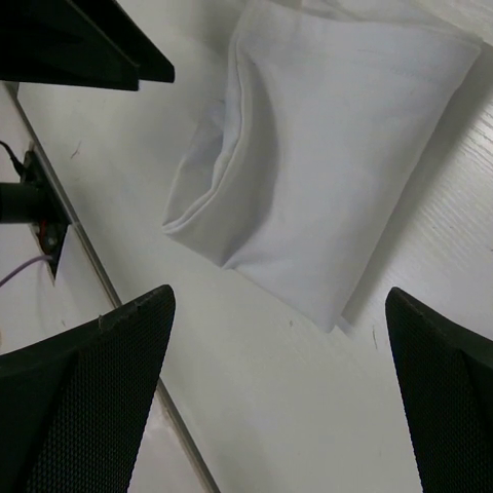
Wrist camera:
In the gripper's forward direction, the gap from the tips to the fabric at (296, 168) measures 119mm.
